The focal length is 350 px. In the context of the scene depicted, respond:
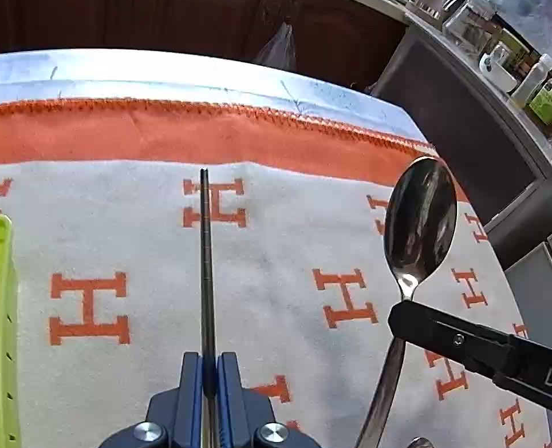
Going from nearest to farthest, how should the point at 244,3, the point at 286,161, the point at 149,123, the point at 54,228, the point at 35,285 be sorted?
the point at 35,285
the point at 54,228
the point at 149,123
the point at 286,161
the point at 244,3

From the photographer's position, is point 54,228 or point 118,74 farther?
point 118,74

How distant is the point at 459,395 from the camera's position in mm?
242

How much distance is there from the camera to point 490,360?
0.112 meters

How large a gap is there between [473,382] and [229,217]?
0.256 m

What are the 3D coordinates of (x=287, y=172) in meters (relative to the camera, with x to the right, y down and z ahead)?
(0.011, -0.045, 0.306)

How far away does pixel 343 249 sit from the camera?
27.9 cm

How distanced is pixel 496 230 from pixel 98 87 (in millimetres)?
773

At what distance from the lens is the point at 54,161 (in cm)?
22.4

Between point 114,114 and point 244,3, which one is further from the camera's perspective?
point 244,3

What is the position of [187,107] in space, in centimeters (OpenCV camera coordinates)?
(-7.8, -11.2, 31.3)

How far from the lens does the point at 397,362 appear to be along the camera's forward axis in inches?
6.35

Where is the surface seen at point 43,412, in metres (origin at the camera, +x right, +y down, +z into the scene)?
(-0.114, 0.093, 0.129)

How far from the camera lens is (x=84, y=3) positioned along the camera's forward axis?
24.27 inches

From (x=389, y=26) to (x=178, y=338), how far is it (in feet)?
3.437

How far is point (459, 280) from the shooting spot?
1.073ft

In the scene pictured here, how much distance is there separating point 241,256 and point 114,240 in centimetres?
8.5

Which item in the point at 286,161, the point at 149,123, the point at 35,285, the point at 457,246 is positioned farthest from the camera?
the point at 457,246

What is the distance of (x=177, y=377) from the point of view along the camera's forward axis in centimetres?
17.1

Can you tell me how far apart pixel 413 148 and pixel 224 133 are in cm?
27.5

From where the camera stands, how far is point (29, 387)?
133mm

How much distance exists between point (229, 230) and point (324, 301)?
83 millimetres

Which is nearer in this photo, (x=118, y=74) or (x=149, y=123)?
(x=149, y=123)
